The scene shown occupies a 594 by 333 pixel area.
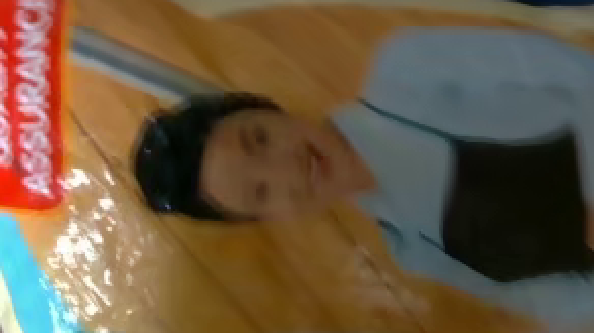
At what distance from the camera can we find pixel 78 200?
0.282 ft

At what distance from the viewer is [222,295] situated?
0.286ft

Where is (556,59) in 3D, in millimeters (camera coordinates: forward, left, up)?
(93, -38, 15)

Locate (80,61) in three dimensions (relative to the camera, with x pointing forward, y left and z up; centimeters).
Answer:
(8.4, 2.7, 1.3)

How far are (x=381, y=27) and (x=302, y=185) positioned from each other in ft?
0.081

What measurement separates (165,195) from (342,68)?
0.095ft

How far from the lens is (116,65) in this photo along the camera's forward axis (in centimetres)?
8.5

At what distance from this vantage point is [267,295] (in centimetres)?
8.8

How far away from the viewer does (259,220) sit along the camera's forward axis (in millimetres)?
87

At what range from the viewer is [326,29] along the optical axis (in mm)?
90

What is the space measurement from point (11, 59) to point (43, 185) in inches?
0.63

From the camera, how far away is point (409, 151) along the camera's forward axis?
0.296 feet

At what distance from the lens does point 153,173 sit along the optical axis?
0.085m

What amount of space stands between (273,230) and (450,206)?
25 millimetres

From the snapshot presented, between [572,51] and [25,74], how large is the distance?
0.074m

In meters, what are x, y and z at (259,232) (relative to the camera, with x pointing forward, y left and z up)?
(0.087, 0.005, -0.009)

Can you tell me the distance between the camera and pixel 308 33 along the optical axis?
0.295 ft
